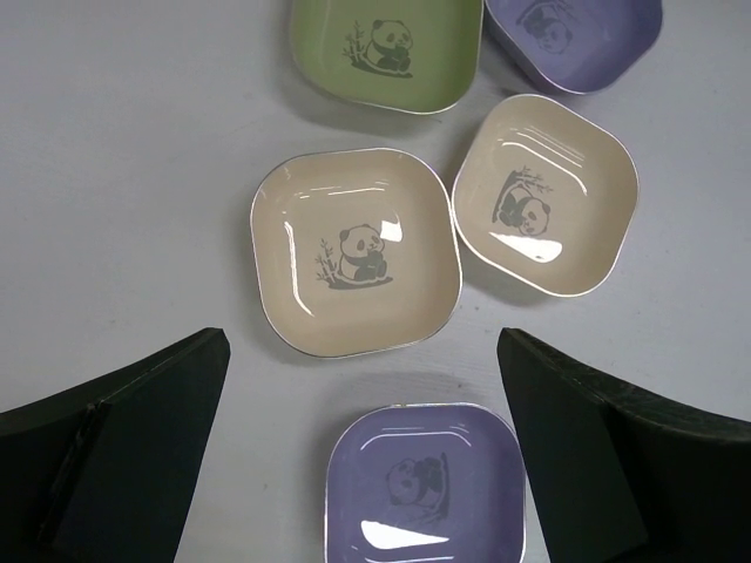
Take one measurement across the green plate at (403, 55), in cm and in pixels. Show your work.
Physical span ≈ 14.0 cm
Edge pixels: (295, 56), (478, 56)
Apparent span = 478 - 295 = 183 px
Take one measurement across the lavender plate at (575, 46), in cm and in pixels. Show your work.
Physical span ≈ 12.6 cm
Edge pixels: (503, 46), (650, 46)
Apparent span = 650 - 503 = 147 px
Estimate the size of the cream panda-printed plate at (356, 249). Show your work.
Physical span ≈ 15.1 cm
Edge pixels: (341, 151), (370, 351)
Apparent span = √((370 - 341)² + (351 - 151)²) = 202 px
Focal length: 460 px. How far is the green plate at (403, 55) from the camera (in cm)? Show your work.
Distance = focal length · physical span / apparent span = 460 · 14.0 / 183 = 35.2 cm
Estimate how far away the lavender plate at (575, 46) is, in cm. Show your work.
Distance = focal length · physical span / apparent span = 460 · 12.6 / 147 = 39.4 cm
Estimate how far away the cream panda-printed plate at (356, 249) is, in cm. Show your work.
Distance = focal length · physical span / apparent span = 460 · 15.1 / 202 = 34.4 cm
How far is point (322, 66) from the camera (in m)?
0.356
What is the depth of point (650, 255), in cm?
39.9
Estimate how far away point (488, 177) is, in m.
0.378
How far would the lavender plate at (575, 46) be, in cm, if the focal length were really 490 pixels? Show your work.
Distance = focal length · physical span / apparent span = 490 · 12.6 / 147 = 42.0 cm
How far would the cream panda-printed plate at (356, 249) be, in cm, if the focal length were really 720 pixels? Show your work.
Distance = focal length · physical span / apparent span = 720 · 15.1 / 202 = 53.8 cm
